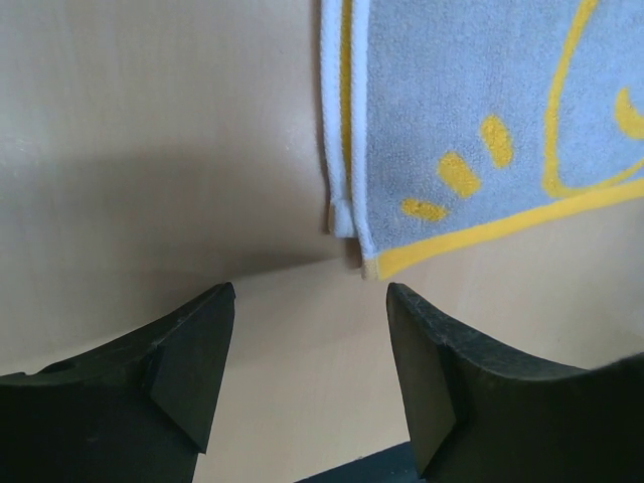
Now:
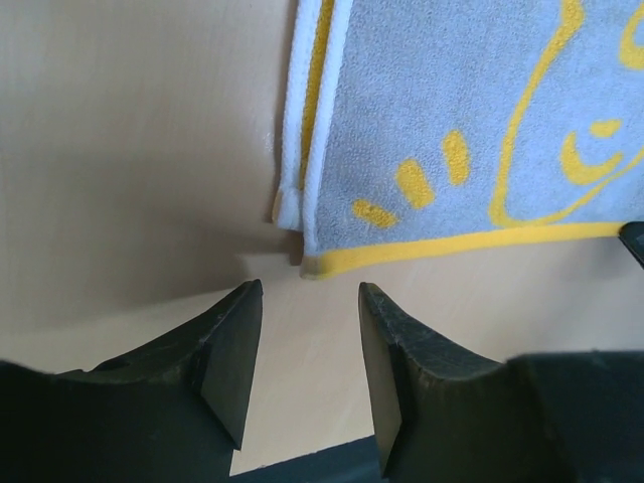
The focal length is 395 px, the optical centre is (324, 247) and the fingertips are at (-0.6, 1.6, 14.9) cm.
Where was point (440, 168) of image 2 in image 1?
[481, 155]
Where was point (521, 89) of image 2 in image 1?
[555, 59]
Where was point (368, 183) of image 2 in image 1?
[412, 182]
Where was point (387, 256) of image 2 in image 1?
[444, 246]
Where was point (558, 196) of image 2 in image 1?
[621, 156]
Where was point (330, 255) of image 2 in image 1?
[388, 255]
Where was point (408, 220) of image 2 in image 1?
[458, 210]
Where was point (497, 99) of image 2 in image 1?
[530, 75]
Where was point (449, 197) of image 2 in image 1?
[496, 181]
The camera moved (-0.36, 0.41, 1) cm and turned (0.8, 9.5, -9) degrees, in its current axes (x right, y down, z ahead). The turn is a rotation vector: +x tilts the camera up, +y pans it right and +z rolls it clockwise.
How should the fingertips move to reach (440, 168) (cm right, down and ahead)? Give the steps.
Match in image 1: (481, 155)
Lens distortion: small, but the point shifts too little to triangulate reliably
Depth by eye ≈ 14.7 cm
Right of the camera = (x − centre x) × depth ÷ focal length = (440 − 324) × 14.7 ÷ 395 = 4.3 cm
Down from the camera = (y − centre y) × depth ÷ focal length = (168 − 247) × 14.7 ÷ 395 = -2.9 cm
Offset = (right, down, depth) − fingertips = (4.3, -2.9, 14.7) − (-0.6, 1.6, 14.9) = (4.9, -4.5, -0.2) cm
Would closing now pinch that exact spot? no
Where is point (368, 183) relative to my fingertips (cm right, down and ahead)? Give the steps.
Match in image 1: (412, 182)
Lens distortion: small
Without the rotation = (412, 182) rotated by (-0.8, -9.5, 9) degrees = (354, 198)
Disparity in y = 198 − 183 = 15 px
Pixels from centre = 198 − 247 = -49 px
Depth = (focal length × move down − pixels from centre × move ahead) ÷ disparity = (395 × 0.41 − (-49) × 1) ÷ 15 = (161.95 − (-49)) ÷ 15 = 210.95 ÷ 15 = 14.1 cm
Right of the camera = (x − centre x) × depth ÷ focal length = (368 − 324) × 14.1 ÷ 395 = 1.6 cm
Down from the camera = (y − centre y) × depth ÷ focal length = (183 − 247) × 14.1 ÷ 395 = -2.3 cm
Offset = (right, down, depth) − fingertips = (1.6, -2.3, 14.1) − (-0.6, 1.6, 14.9) = (2.2, -3.9, -0.8) cm
Would closing now pinch that exact spot? no
